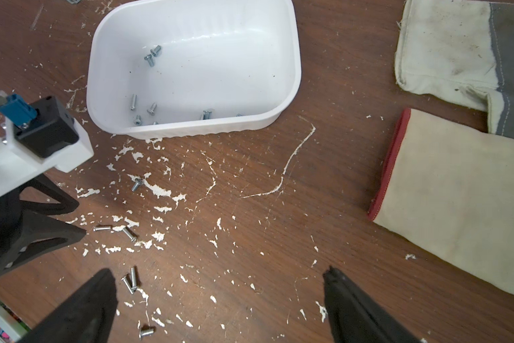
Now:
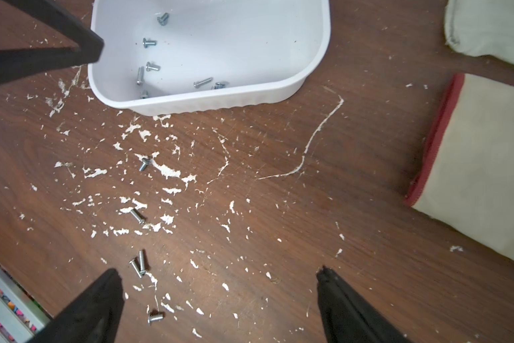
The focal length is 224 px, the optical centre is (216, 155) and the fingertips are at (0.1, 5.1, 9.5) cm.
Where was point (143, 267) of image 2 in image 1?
[135, 283]
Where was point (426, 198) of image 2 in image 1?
[384, 213]
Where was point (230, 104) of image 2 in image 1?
[217, 131]
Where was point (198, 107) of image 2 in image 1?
[188, 133]
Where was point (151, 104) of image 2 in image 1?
[144, 131]
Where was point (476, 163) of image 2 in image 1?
[421, 184]
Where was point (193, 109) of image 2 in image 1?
[184, 134]
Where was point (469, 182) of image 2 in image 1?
[416, 199]
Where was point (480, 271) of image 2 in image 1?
[429, 275]
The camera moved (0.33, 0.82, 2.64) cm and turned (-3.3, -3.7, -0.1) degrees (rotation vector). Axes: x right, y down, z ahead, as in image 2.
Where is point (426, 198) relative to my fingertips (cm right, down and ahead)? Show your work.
Same point in image 1: (384, 213)
Lens distortion: small
Corrected for the turn = (384, 213) rotated by (3.3, 3.7, 0.1) degrees = (405, 202)
Parallax in x = 405 - 426 = -21 px
Pixels from centre = 405 - 216 = 189 px
Depth = (focal length * move right - pixels from centre * move ahead) / parallax = (224 * 0.33 - 189 * 2.64) / (-21) = (73.92 - 498.96) / (-21) = -425.04 / (-21) = 20.2 cm
Right of the camera ~ 18.9 cm
Down from the camera ~ 3.6 cm
Offset = (right, down, depth) - fingertips = (18.9, 3.6, 20.2) - (0.1, 5.1, 9.5) = (18.8, -1.5, 10.7) cm
Is that point where the fingertips would close? no
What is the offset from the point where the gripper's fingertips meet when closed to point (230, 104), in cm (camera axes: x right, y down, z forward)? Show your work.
Same point in image 1: (217, 131)
Lens distortion: small, but non-square pixels can throw off triangulation
Depth ~ 24.3 cm
Right of the camera ~ 1.4 cm
Down from the camera ~ -5.1 cm
Offset = (right, down, depth) - fingertips = (1.4, -5.1, 24.3) - (0.1, 5.1, 9.5) = (1.3, -10.2, 14.8) cm
Is that point where the fingertips would close? no
